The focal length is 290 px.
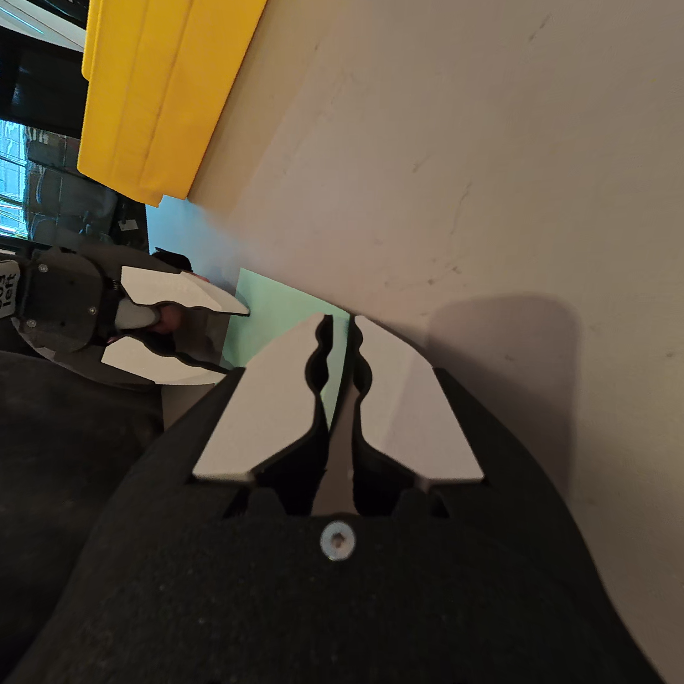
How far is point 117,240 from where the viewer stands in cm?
352.0

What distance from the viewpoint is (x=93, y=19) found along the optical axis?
338mm

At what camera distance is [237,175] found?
0.885 feet

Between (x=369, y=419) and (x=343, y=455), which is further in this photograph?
(x=343, y=455)

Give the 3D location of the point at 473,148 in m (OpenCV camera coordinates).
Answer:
(0.054, -0.079, 0.118)

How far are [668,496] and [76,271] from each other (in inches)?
12.52

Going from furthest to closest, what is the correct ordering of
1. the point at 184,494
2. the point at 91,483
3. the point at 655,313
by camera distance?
the point at 91,483, the point at 655,313, the point at 184,494

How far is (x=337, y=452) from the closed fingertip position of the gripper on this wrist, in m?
0.073

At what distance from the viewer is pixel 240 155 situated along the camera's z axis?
26.9 cm

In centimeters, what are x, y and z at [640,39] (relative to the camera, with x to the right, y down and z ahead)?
(8.8, -9.0, 8.5)

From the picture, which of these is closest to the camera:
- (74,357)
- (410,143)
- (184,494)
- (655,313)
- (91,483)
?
(184,494)

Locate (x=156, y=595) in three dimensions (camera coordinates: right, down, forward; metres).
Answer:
(-0.028, 0.038, 0.043)

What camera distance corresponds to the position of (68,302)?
0.207 meters

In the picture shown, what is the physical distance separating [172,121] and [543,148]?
13.62 inches

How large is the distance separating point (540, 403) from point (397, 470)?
0.206ft

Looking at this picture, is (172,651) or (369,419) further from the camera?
(369,419)

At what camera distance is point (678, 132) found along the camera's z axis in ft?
0.258

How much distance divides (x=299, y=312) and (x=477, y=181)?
0.396 feet

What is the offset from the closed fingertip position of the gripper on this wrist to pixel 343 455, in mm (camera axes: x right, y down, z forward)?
(1, 71, 12)

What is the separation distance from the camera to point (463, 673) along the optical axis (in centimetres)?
3.7

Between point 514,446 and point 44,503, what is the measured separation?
0.416 m

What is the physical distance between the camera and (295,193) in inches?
8.00

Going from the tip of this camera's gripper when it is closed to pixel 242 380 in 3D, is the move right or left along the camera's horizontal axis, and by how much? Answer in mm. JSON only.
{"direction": "left", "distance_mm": 30}

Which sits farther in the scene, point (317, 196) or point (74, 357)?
point (74, 357)

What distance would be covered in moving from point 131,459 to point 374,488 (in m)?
0.393

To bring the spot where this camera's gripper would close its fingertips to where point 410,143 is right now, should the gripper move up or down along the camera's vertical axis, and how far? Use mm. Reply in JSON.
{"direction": "up", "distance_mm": 85}

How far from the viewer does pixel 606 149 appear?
0.089 m
